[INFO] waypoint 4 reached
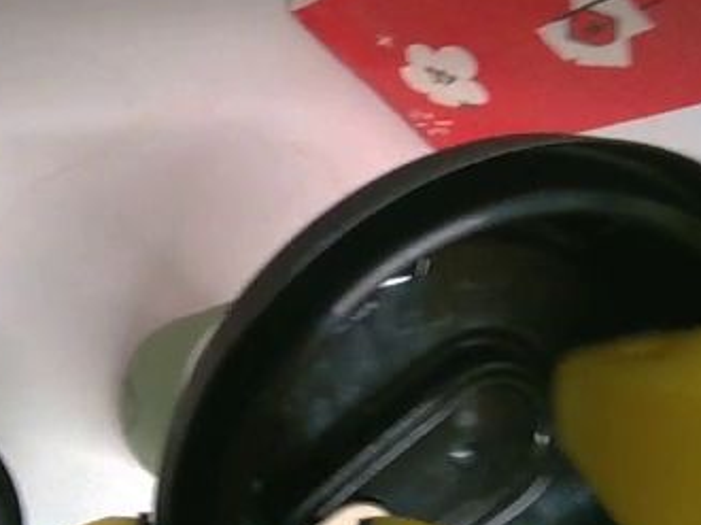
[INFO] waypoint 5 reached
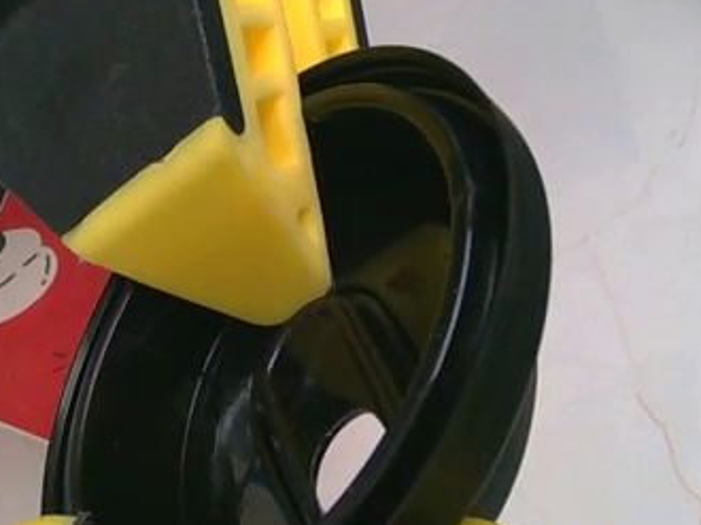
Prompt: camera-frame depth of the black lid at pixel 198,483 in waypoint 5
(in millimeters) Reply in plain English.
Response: The black lid at pixel 198,483 in waypoint 5 sits about 136 millimeters away.

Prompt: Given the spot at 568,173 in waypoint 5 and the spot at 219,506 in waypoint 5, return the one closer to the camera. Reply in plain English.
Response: I'd say the spot at 219,506 in waypoint 5.

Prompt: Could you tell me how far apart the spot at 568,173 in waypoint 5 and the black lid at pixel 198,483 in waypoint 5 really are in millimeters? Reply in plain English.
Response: About 339 millimeters apart.

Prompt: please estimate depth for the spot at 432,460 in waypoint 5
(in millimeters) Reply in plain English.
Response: It's roughly 82 millimeters from the lens.

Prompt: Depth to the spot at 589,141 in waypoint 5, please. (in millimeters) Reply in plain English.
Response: It's roughly 439 millimeters from the lens.

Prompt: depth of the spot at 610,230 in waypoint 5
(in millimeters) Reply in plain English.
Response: Roughly 414 millimeters from the viewpoint.

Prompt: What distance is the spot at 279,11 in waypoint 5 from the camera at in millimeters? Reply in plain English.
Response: Looks like 124 millimeters.

